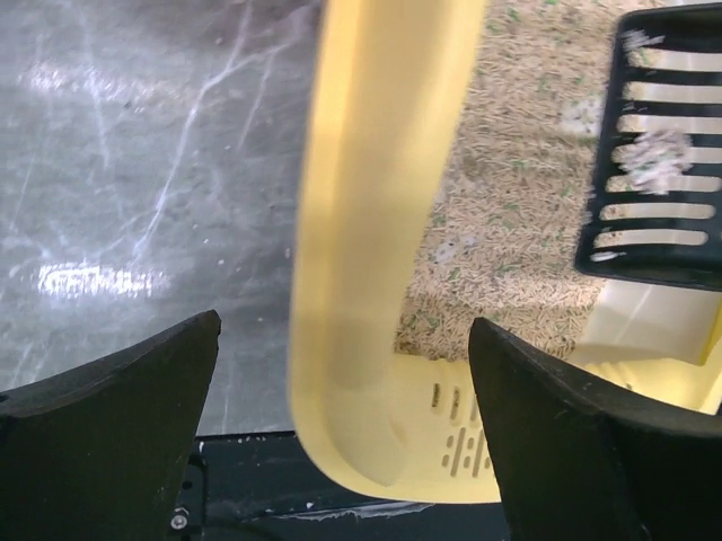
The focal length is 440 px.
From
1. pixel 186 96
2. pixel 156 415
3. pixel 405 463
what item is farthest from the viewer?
pixel 186 96

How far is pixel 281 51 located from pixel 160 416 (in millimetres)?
220

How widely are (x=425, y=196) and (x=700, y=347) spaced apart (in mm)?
241

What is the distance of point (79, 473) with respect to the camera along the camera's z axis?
7.6 cm

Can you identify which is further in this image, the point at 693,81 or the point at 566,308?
the point at 566,308

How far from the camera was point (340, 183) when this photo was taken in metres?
0.183

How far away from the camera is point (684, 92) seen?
15.7cm

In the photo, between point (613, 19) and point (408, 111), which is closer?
point (408, 111)

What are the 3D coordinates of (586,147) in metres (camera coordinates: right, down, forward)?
(0.164, -0.092, 0.317)

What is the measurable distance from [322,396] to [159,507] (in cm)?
9.9

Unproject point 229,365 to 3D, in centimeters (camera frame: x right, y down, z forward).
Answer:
(-8.4, 6.0, 28.6)

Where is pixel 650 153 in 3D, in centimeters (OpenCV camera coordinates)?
(11.0, -4.5, 16.5)

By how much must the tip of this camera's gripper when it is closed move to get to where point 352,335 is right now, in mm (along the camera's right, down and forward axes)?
(3, 8, 35)

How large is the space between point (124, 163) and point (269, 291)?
0.361 ft

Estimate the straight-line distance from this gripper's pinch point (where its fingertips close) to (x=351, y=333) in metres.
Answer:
0.036

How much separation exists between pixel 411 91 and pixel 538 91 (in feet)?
0.634

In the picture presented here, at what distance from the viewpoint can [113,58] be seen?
9.17 inches

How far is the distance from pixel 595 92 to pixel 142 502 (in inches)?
13.81

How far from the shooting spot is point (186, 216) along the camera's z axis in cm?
26.0

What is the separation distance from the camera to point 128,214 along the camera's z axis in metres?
0.251

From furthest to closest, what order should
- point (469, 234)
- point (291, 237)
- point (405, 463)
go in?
point (469, 234) > point (291, 237) > point (405, 463)

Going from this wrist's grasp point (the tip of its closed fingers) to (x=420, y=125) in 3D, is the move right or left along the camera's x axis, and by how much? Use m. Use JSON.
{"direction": "right", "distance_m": 0.026}

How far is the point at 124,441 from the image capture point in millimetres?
91

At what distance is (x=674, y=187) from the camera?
0.169 m

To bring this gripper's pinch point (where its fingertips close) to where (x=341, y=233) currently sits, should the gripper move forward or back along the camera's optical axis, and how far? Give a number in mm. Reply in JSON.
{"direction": "forward", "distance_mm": 33}

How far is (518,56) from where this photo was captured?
0.285m

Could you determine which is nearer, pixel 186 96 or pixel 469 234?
pixel 186 96
